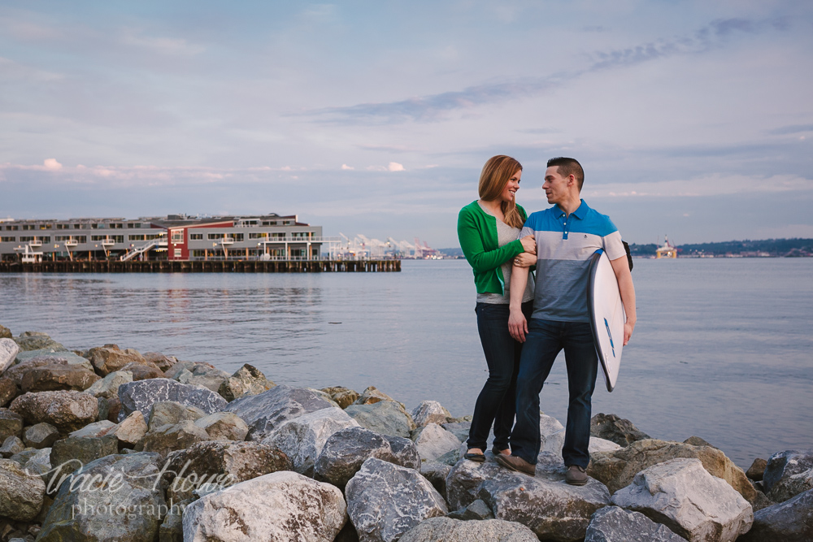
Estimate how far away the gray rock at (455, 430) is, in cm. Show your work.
Endpoints: (442, 426), (470, 426)
Physical span ≈ 27.8 cm
Span in pixels = 470 - 442 = 28 px
Focal length ≈ 660 px
Distance from the camera = focal length * physical span / span in pixels = 660 * 27.8 / 28 = 655.3 cm
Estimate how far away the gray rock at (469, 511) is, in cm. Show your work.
Endpoints: (447, 515), (493, 513)
Physical span ≈ 28.0 cm
Span in pixels = sqrt((493 - 447)^2 + (515 - 513)^2) = 46 px
Distance from the camera = focal length * physical span / span in pixels = 660 * 28.0 / 46 = 401.7 cm
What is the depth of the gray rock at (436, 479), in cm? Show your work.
Endpoints: (450, 465), (443, 497)
Physical span ≈ 23.9 cm
Span in pixels = sqrt((450 - 443)^2 + (497 - 465)^2) = 33 px
Distance from the camera = focal length * physical span / span in pixels = 660 * 23.9 / 33 = 478.0 cm
